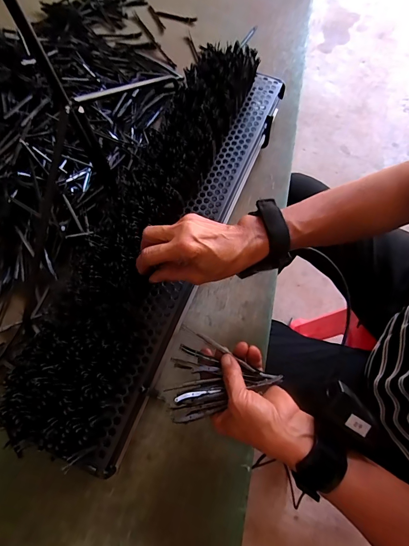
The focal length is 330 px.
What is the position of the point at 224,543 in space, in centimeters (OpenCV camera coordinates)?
(2.3, 30.4, 35.9)

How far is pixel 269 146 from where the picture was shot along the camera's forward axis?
55.8cm

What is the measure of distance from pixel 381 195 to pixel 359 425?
0.23 metres

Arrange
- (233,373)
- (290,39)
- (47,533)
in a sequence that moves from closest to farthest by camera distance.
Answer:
(233,373)
(47,533)
(290,39)

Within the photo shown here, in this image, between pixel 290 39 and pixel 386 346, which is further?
pixel 290 39

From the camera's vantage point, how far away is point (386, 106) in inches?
50.72

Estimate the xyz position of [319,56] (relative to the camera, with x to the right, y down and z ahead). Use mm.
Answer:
(477, -889, 1354)

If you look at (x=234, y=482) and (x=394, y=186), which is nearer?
(x=394, y=186)

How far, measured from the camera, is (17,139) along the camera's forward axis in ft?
1.58

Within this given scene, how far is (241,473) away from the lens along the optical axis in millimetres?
388

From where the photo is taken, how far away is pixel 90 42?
2.127ft

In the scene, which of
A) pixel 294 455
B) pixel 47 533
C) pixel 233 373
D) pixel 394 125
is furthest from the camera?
pixel 394 125

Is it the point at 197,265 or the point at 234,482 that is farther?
the point at 234,482

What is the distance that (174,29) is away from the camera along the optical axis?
2.176ft

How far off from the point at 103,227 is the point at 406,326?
395mm

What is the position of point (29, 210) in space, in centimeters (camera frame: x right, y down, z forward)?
(-25.7, -9.2, 48.6)

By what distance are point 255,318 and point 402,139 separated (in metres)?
1.18

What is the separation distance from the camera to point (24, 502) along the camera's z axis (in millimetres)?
391

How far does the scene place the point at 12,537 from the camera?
0.38 m

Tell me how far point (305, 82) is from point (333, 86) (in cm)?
12.1

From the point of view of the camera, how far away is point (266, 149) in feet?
1.82

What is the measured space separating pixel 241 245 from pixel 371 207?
148 millimetres

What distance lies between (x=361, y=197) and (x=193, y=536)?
0.42 meters
